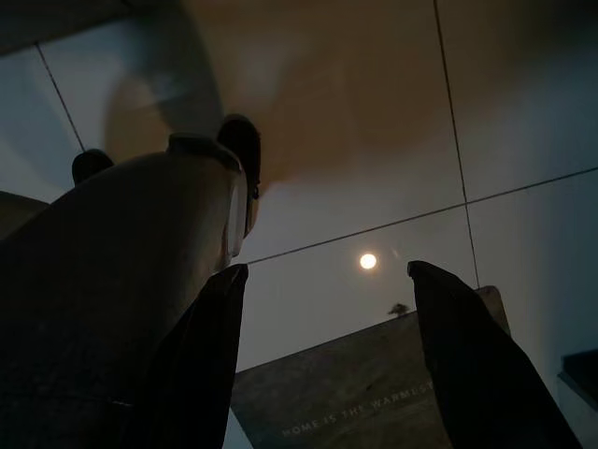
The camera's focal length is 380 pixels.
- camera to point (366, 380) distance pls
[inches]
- 28.4 inches.
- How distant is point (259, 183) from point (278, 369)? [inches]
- 14.2 inches.
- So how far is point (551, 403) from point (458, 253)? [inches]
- 24.7 inches.
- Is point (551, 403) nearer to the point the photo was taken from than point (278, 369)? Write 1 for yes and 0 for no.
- 1
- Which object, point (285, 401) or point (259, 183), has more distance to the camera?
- Point (285, 401).
